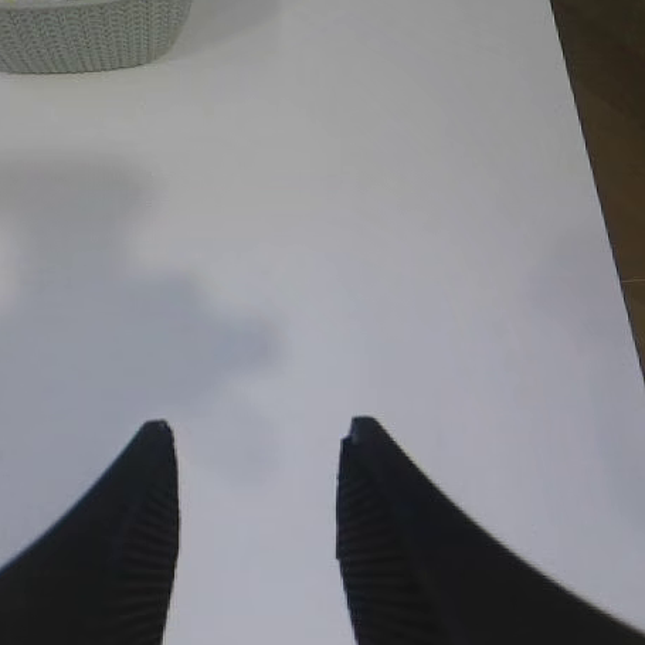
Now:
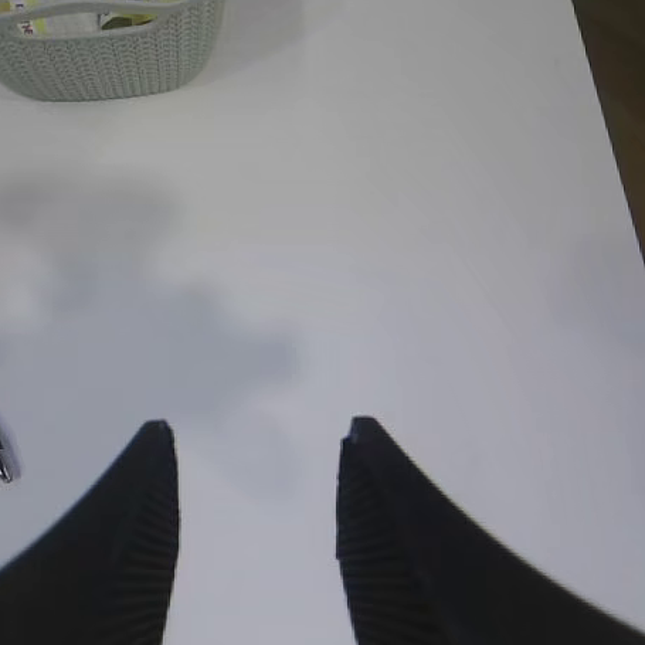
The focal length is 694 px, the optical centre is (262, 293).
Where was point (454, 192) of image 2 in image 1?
[426, 174]
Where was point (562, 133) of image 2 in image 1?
[533, 117]
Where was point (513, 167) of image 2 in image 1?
[485, 150]
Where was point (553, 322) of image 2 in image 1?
[521, 304]
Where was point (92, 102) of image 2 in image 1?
[61, 76]
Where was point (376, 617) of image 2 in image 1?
on the gripper
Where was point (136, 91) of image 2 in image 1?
[106, 65]
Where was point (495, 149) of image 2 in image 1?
[467, 132]
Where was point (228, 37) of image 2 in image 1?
[201, 12]
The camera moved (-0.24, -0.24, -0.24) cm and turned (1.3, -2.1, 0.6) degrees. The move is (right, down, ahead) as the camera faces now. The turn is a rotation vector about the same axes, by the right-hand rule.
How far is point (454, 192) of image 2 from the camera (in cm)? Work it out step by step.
In image 1: (426, 174)
Lens distortion: small
With the camera's turn undone = (426, 174) rotated by (-1.3, 2.1, -0.6) degrees = (451, 187)
Disparity in y = 187 - 192 = -5 px, too small to triangulate
Estimated depth: about 40.8 cm
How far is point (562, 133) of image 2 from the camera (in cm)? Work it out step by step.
In image 1: (533, 117)
Lens distortion: small
With the camera's turn undone = (533, 117) rotated by (-1.3, 2.1, -0.6) degrees = (559, 128)
Disparity in y = 128 - 133 = -5 px, too small to triangulate
Estimated depth: about 42.3 cm
